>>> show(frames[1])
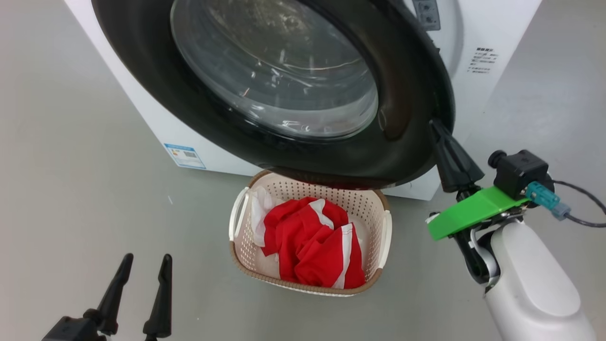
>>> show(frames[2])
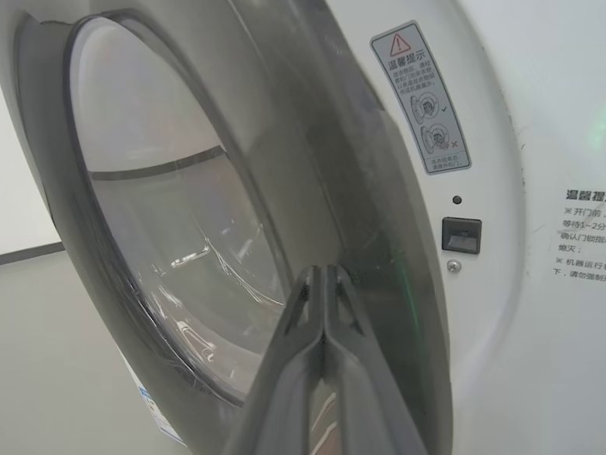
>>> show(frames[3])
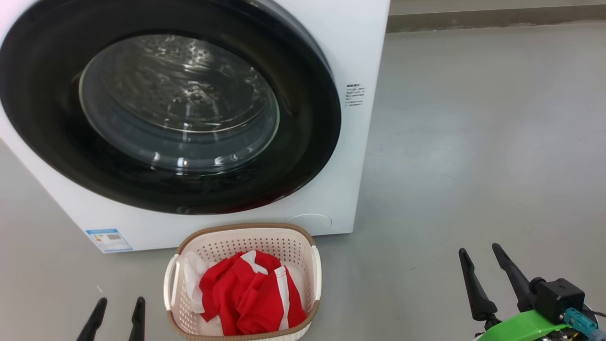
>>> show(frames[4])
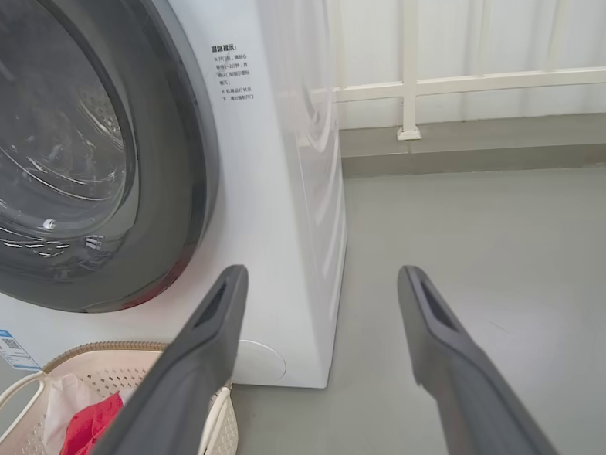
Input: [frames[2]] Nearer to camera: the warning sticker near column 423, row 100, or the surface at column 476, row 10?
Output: the surface at column 476, row 10
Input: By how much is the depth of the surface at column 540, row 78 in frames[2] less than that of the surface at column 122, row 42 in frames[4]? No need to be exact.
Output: 6 in
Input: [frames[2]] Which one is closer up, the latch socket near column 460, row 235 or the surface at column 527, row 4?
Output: the surface at column 527, row 4
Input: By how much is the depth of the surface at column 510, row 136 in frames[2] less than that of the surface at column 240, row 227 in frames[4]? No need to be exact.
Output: 10 in
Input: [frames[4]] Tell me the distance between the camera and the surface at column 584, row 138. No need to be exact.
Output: around 46 in
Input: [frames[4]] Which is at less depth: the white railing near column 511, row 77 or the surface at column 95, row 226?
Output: the surface at column 95, row 226
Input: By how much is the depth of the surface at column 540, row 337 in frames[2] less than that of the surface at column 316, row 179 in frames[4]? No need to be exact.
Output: 13 in
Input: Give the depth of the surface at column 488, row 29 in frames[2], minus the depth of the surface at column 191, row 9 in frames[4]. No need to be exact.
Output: -6 in
